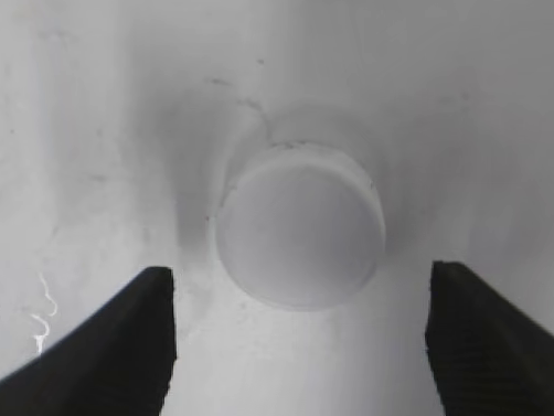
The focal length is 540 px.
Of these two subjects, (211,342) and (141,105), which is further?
(211,342)

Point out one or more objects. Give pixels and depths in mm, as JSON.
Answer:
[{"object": "cap", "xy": [300, 232], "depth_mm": 121}]

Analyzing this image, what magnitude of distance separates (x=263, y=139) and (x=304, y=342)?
5.5 cm

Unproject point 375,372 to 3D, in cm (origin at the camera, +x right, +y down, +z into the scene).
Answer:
(2.6, 4.3, 14.3)

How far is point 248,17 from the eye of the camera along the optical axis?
4.36 inches

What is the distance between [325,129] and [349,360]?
6.2 cm

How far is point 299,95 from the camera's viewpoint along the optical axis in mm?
116

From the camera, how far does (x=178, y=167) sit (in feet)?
0.412

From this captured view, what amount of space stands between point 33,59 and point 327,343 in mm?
96

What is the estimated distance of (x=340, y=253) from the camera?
0.122 m

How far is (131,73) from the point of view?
118 mm

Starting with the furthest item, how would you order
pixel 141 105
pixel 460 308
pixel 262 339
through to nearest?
pixel 262 339
pixel 141 105
pixel 460 308

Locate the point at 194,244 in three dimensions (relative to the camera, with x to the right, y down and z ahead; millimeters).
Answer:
(-20, 9, 133)

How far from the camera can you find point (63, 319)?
146 millimetres

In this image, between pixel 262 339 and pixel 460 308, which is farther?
pixel 262 339

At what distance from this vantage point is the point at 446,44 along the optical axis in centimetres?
10.9

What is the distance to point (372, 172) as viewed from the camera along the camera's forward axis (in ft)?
0.398
